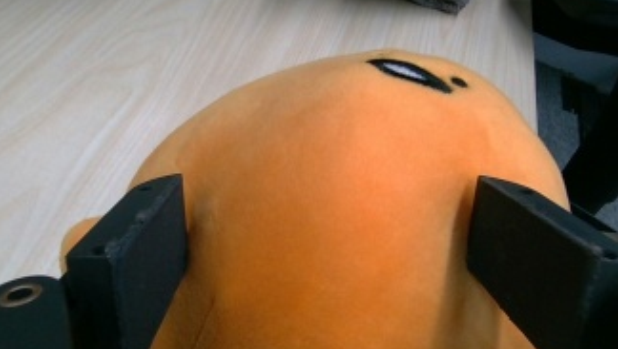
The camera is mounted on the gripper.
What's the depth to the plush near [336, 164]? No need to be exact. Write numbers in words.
Eighty-four millimetres
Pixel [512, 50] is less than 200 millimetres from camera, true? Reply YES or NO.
NO
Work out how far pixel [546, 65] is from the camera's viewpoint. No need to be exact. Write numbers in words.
One thousand four hundred twenty-six millimetres
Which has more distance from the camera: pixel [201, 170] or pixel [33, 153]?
Pixel [33, 153]
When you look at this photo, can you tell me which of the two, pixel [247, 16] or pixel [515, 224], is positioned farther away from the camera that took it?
Pixel [247, 16]
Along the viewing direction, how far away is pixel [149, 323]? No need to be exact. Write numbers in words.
Seventy-four millimetres
